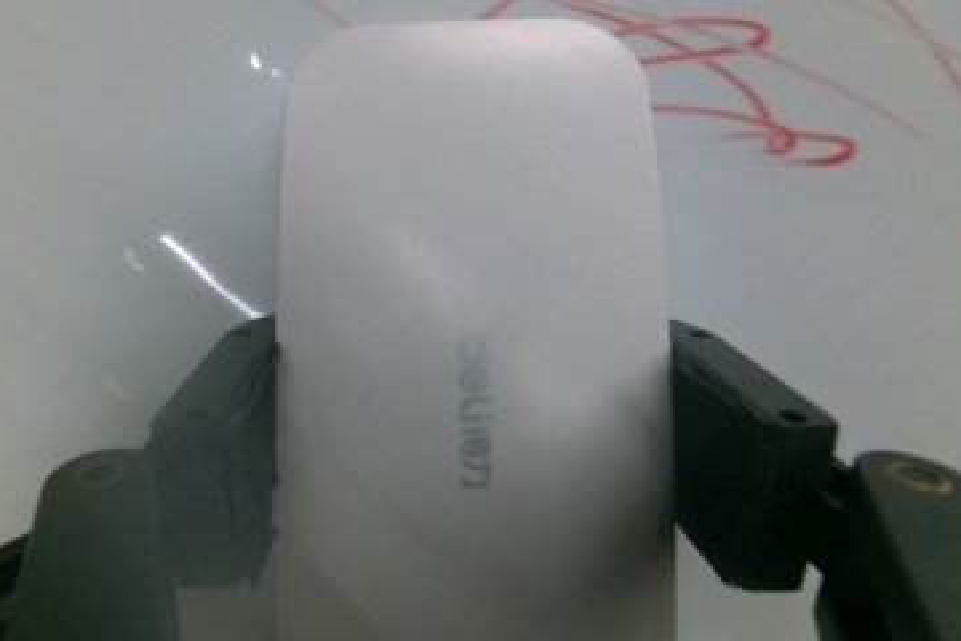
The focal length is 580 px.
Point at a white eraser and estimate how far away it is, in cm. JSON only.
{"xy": [471, 503], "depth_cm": 8.4}
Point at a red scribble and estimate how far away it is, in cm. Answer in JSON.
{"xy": [919, 30], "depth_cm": 11.9}
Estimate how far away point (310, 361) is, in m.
0.09
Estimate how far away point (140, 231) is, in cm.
12.6
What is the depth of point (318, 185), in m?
0.09
